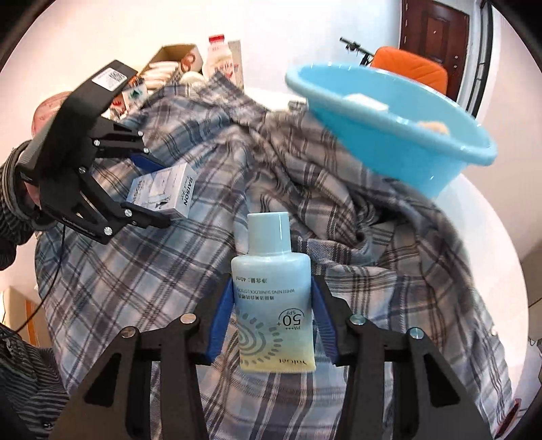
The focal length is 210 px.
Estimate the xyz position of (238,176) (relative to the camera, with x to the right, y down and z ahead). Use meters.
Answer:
(-0.033, -0.055, 0.221)

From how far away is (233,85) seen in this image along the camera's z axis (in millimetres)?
371

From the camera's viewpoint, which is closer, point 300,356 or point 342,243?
point 300,356

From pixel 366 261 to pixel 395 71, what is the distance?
0.85 metres

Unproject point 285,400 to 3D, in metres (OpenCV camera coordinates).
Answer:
(0.011, 0.114, 0.102)

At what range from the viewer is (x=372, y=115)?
0.12 metres

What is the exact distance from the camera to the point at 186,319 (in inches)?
2.99

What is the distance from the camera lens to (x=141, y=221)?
0.17 m

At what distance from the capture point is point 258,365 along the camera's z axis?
10.2cm

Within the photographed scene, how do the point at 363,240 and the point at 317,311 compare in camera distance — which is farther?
the point at 363,240

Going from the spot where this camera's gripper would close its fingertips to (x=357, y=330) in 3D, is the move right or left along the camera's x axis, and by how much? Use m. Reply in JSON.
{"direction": "right", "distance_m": 0.033}

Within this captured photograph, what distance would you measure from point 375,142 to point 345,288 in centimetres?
12.3

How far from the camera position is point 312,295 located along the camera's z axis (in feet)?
0.36

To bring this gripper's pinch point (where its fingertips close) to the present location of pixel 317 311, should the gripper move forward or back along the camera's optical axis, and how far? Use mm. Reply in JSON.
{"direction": "back", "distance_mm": 31}

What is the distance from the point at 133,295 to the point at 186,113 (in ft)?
1.08

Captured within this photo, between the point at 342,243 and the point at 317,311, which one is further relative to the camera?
the point at 342,243

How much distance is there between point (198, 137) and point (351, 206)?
256 mm

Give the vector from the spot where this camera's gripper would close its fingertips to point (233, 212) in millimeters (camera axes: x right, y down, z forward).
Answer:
(-36, -50, 70)

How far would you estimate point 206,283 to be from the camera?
0.17m

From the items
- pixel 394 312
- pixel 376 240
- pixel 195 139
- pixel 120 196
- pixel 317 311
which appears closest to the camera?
pixel 317 311

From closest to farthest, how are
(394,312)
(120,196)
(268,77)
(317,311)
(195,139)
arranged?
(317,311), (394,312), (120,196), (195,139), (268,77)

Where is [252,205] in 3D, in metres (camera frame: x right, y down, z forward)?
(-0.016, -0.021, 0.202)

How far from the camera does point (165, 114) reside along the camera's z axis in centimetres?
32.2

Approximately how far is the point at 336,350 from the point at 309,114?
7.72 inches

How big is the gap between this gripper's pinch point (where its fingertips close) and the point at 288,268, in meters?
0.03

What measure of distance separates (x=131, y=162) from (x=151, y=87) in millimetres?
273

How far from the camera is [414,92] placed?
23.5 cm
